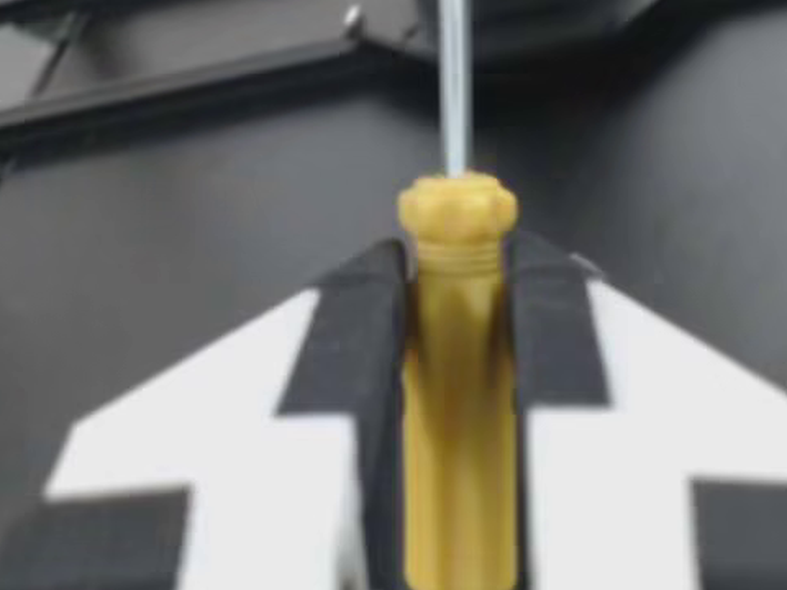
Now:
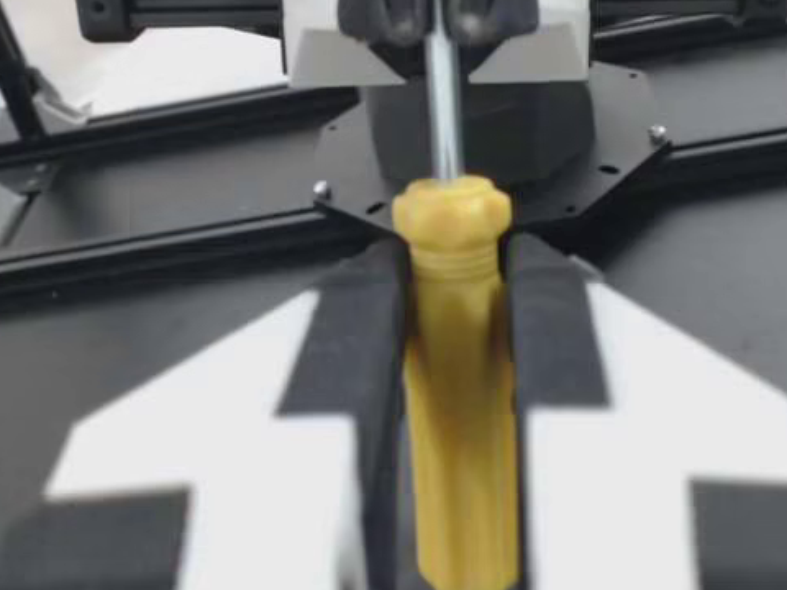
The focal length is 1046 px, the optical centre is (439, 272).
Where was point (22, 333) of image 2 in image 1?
[62, 176]
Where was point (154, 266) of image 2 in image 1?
[190, 105]
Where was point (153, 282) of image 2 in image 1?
[189, 121]
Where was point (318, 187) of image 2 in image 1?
[351, 15]
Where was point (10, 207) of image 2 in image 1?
[42, 57]
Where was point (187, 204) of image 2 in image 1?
[219, 44]
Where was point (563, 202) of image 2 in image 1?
[605, 16]
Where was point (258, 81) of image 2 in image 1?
out of view
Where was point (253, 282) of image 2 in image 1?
[289, 116]
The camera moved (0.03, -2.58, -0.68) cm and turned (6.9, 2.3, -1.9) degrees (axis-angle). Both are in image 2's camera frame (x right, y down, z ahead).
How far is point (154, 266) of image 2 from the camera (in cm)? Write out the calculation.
Match in image 1: (190, 105)
Lens distortion: small
Without the rotation = (190, 105) rotated by (-6.9, -2.3, 1.9) degrees = (152, 222)
Shift in y = 222 - 266 = -44 px
Pixels from centre = 222 - 272 = -50 px
Depth = (focal length * move down - pixels from centre * move ahead) / shift = (1046 * (-2.58) - (-50) * (-0.68)) / (-44) = (-2698.68 - 34) / (-44) = -2732.68 / (-44) = 62.1 cm
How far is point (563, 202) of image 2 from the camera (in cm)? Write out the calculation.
Match in image 1: (605, 16)
Lens distortion: small
Without the rotation = (605, 16) rotated by (-6.9, -2.3, 1.9) degrees = (565, 152)
Shift in y = 152 - 202 = -50 px
Pixels from centre = 152 - 272 = -120 px
Depth = (focal length * move down - pixels from centre * move ahead) / shift = (1046 * (-2.58) - (-120) * (-0.68)) / (-50) = (-2698.68 - 81.6) / (-50) = -2780.28 / (-50) = 55.6 cm
